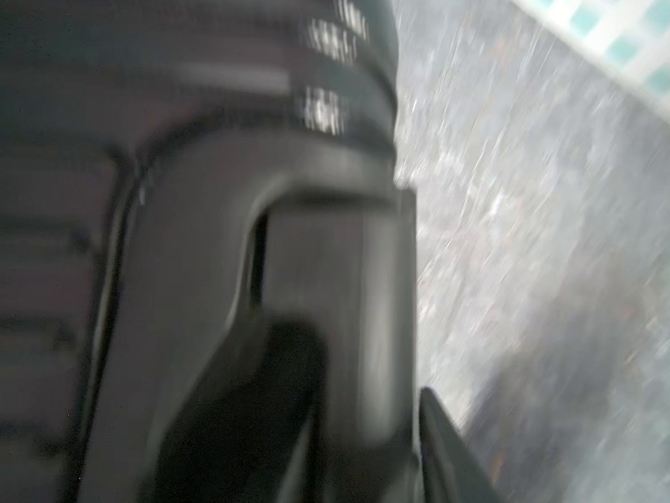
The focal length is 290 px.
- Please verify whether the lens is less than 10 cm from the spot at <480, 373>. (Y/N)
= N
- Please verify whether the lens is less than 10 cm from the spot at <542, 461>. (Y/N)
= N
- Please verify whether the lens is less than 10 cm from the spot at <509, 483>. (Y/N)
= N
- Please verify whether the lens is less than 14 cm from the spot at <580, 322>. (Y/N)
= N
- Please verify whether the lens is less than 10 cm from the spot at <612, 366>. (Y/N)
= N
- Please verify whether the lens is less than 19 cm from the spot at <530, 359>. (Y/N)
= N
